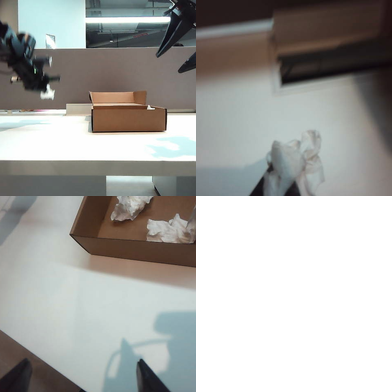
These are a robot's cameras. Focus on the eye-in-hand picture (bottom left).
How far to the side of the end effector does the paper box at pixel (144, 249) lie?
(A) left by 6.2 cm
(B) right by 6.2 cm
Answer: B
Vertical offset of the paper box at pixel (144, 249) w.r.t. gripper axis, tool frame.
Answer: up by 0.4 cm
